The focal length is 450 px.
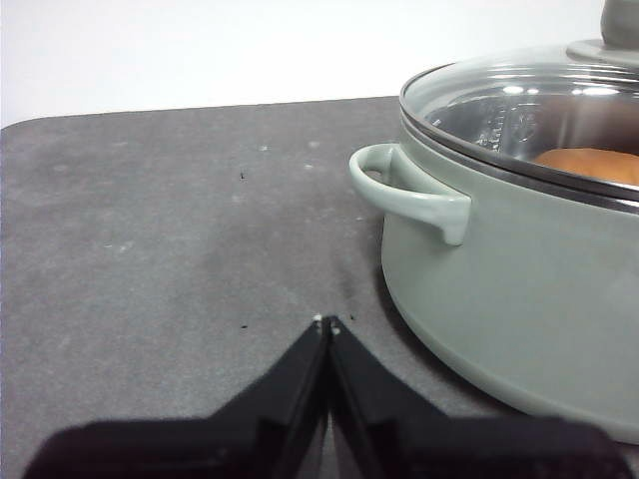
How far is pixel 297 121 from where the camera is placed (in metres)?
0.658

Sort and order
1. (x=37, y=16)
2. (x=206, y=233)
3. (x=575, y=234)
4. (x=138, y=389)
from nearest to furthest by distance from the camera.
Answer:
(x=575, y=234), (x=138, y=389), (x=206, y=233), (x=37, y=16)

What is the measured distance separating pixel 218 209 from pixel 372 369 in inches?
14.53

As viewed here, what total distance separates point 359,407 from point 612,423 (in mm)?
175

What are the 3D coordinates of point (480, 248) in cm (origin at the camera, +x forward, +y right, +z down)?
(20.1, 6.8, 0.4)

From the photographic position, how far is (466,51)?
0.750 m

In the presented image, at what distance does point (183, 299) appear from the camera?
32.9 centimetres

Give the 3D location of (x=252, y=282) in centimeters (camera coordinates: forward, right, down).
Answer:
(34.6, -5.7, 3.3)

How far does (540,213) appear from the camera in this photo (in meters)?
0.177

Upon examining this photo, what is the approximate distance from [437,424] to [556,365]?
171 millimetres

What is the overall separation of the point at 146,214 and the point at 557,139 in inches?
14.20

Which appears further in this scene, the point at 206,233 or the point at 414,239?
the point at 206,233

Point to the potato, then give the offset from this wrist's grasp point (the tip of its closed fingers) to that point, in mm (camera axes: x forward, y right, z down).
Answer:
(591, 165), offset (141, 159, -72)

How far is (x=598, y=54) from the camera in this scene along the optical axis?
8.82 inches

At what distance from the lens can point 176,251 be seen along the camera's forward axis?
0.380 metres

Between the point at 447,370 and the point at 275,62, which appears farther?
the point at 275,62

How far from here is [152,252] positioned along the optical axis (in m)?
0.381

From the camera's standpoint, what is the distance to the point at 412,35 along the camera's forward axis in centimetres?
72.3
